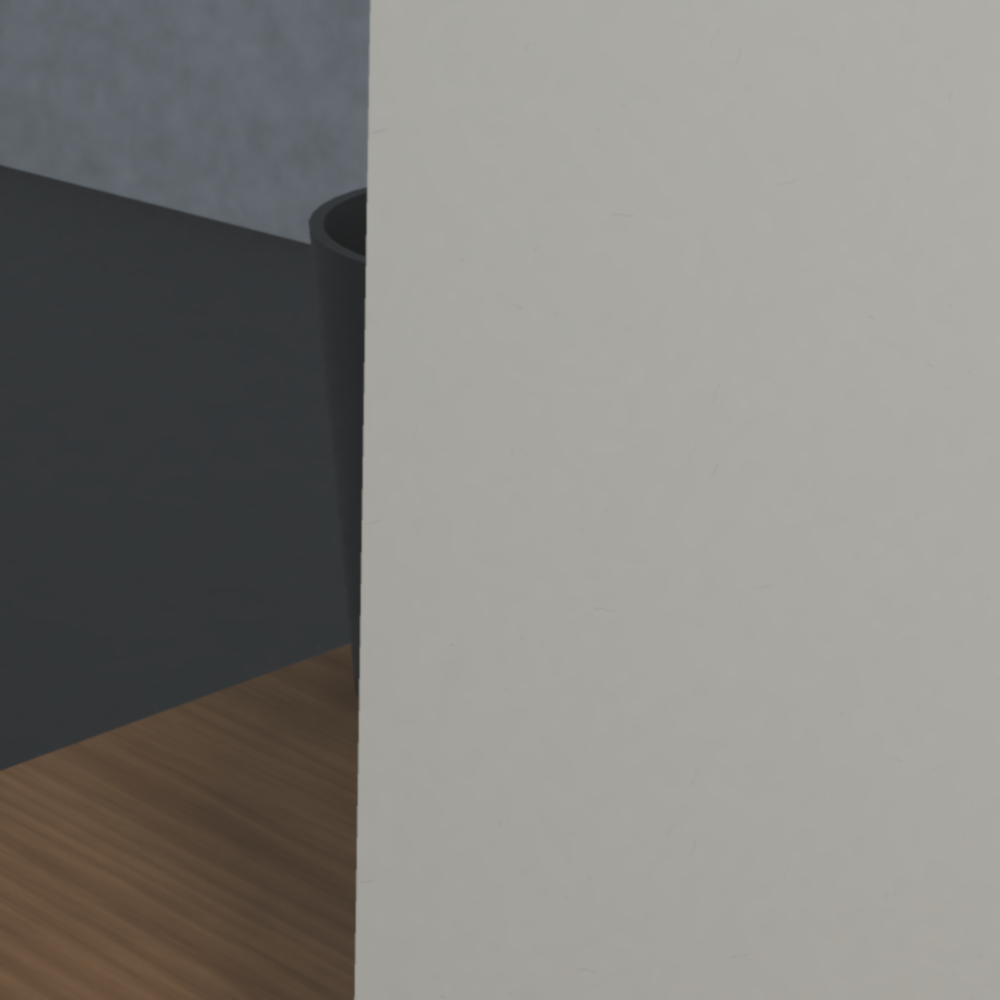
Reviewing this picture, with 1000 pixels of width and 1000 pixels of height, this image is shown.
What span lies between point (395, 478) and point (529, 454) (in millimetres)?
21

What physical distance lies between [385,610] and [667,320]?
62 millimetres

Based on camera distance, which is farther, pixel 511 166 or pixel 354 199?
pixel 354 199

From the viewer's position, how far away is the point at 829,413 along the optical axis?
1.449 feet

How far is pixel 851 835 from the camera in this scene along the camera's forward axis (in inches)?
18.17

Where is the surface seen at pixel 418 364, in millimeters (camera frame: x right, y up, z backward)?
(-11, 18, -460)

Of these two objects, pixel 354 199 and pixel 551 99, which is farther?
pixel 354 199

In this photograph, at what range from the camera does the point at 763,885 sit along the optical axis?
469 mm

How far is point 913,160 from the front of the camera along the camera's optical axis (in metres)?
0.426

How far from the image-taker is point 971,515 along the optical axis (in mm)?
440

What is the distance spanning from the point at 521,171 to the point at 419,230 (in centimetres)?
1.7

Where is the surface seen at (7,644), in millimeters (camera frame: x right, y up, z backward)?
(-446, -131, -3063)

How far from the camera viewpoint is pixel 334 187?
417.5 centimetres

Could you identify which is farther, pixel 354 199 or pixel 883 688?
pixel 354 199

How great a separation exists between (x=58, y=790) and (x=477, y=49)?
28.8cm

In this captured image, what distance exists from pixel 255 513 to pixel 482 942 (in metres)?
2.900

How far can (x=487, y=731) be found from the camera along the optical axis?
1.561ft

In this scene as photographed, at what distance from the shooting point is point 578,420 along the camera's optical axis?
0.455m

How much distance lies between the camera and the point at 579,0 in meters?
0.434

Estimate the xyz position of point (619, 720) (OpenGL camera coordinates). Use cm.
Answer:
(1.7, -3.1, -46.8)
